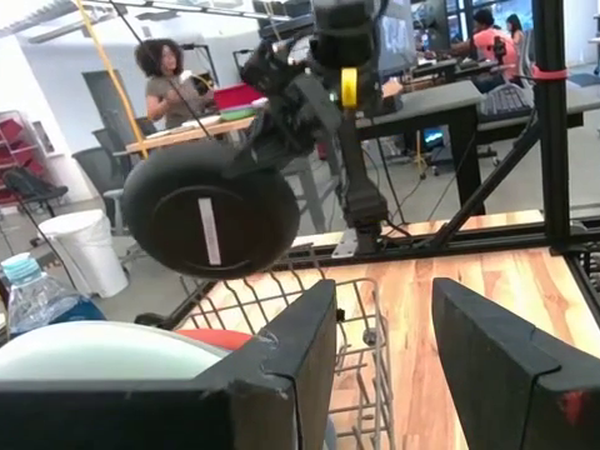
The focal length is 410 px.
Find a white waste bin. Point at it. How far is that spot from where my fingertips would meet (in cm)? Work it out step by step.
Where the fingertips would meet: at (384, 299), depth ≈ 11.0 cm
White waste bin: at (78, 230), depth ≈ 245.1 cm
Ahead = object depth − fingertip depth = 245.1 − 11.0 = 234.1 cm
Right of the fingertips ≈ -165.3 cm
Down from the fingertips ≈ -0.8 cm
Straight-line distance = √(ahead² + right² + down²) = √(234.1² + (-165.3)² + (-0.8)²) = 286.6 cm
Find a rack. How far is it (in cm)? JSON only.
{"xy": [0, 145], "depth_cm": 420.5}
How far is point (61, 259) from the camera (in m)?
2.550
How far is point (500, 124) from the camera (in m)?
1.216
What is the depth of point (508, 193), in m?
3.055
